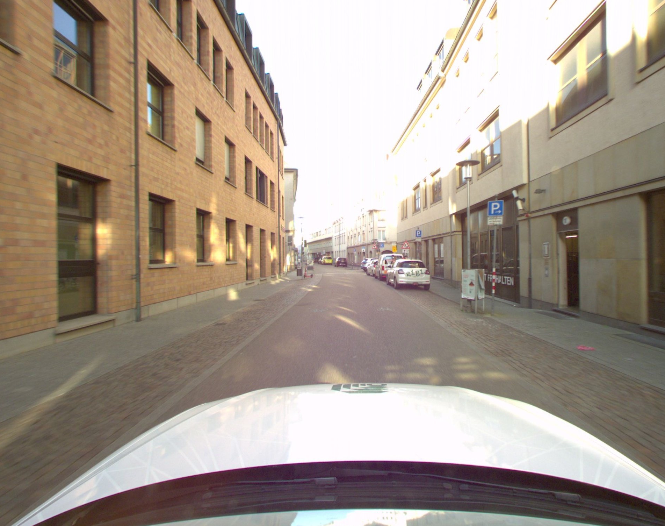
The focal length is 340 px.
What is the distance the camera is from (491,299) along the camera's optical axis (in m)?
12.9

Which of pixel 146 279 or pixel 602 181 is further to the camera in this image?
pixel 146 279

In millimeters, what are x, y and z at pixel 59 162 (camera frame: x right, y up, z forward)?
(-5290, 1932, 6927)

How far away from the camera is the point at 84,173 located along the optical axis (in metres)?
7.76

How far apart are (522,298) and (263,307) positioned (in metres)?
8.75

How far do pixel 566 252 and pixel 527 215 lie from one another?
1745 mm

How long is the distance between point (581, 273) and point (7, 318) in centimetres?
1172

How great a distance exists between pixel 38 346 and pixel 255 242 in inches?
572

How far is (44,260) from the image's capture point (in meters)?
6.64

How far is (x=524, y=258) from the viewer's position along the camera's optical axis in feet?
36.1

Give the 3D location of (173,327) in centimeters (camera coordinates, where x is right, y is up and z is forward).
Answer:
(-378, -152, 843)

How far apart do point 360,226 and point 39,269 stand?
4934 centimetres

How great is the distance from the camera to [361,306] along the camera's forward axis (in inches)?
416

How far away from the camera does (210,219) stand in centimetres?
1439

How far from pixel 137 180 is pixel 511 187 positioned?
1160cm

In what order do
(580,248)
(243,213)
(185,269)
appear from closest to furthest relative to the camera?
(580,248), (185,269), (243,213)

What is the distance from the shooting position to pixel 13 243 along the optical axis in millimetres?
6046

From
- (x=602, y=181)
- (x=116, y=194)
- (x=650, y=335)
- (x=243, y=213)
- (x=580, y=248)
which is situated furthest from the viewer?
(x=243, y=213)

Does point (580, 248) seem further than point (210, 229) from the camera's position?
No

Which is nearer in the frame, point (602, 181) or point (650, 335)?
point (650, 335)

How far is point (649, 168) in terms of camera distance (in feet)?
19.5

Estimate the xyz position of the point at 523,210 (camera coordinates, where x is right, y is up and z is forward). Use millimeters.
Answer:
(6418, 1748, 10884)

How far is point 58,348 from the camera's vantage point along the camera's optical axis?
6556 millimetres
